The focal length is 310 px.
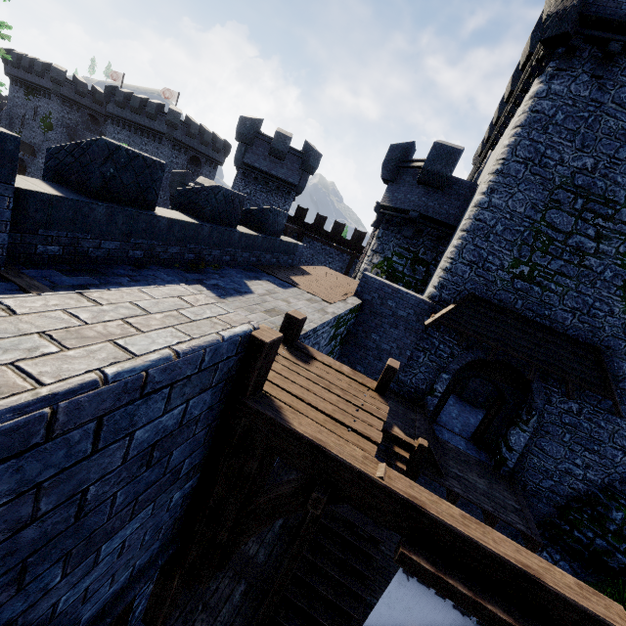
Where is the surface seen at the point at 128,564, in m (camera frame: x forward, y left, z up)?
(2.60, 1.53, -2.09)

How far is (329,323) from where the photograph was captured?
26.7ft

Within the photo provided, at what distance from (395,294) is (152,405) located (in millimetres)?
11191

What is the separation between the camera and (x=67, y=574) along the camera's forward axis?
1.89 meters

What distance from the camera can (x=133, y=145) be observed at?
38.7m

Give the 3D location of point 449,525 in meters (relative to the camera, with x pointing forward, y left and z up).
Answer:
(2.37, -1.03, -1.61)

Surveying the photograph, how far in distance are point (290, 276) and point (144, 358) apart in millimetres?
9623

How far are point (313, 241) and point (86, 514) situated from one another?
27.8 m

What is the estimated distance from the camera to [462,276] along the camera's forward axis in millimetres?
11430

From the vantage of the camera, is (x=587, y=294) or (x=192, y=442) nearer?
(x=192, y=442)

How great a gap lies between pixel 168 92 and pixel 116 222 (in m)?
54.0

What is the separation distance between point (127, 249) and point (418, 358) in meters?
10.4

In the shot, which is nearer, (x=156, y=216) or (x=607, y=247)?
(x=156, y=216)

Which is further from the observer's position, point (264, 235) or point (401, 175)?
point (401, 175)

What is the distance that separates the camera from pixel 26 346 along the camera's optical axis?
4.87ft

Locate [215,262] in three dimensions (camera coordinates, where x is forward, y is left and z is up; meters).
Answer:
(8.59, 2.67, 1.38)

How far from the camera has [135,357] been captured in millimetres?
1728

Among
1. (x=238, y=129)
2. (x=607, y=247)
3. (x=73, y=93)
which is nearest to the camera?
(x=607, y=247)

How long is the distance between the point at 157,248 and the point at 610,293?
13327mm

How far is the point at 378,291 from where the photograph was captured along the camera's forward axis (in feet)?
40.7

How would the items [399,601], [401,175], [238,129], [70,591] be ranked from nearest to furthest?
[70,591] < [399,601] < [401,175] < [238,129]

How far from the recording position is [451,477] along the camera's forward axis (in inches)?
401

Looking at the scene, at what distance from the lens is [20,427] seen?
1.18m
